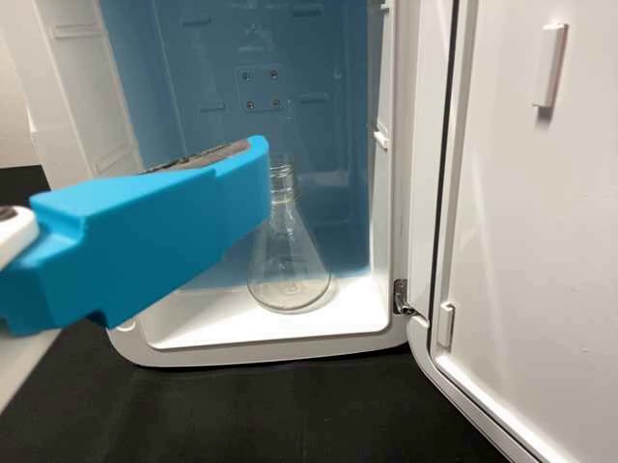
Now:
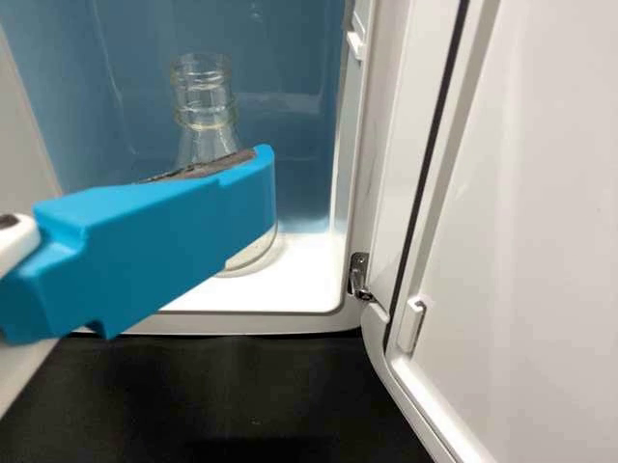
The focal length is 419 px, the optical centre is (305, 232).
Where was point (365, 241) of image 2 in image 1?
[403, 270]
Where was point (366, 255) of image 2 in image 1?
[405, 280]
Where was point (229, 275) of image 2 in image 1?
[298, 312]
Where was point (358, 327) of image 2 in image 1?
[406, 341]
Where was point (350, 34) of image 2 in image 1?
[375, 133]
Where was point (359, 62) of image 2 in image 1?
[385, 149]
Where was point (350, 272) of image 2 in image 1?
[394, 296]
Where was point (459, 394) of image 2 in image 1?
[487, 370]
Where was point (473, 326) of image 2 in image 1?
[487, 313]
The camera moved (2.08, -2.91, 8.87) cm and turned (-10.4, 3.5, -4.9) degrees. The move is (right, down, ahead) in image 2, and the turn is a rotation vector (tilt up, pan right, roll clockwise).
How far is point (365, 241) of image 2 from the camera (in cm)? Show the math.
In image 1: (403, 270)
Lens distortion: small
Corrected for the turn = (403, 270) rotated by (10.4, -3.5, 4.9) degrees = (376, 201)
Disparity in y = 201 − 241 = -40 px
Pixels from centre = 201 − 232 = -31 px
Depth = (focal length × move down − pixels from centre × move ahead) ÷ disparity = (419 × (-2.91) − (-31) × 8.87) ÷ (-40) = (-1219.29 − (-274.97)) ÷ (-40) = -944.32 ÷ (-40) = 23.6 cm
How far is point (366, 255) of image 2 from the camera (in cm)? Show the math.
In image 1: (405, 280)
Lens distortion: small
Corrected for the turn = (405, 280) rotated by (10.4, -3.5, 4.9) degrees = (377, 211)
Disparity in y = 211 − 255 = -44 px
Pixels from centre = 211 − 232 = -21 px
Depth = (focal length × move down − pixels from centre × move ahead) ÷ disparity = (419 × (-2.91) − (-21) × 8.87) ÷ (-44) = (-1219.29 − (-186.27)) ÷ (-44) = -1033.02 ÷ (-44) = 23.5 cm
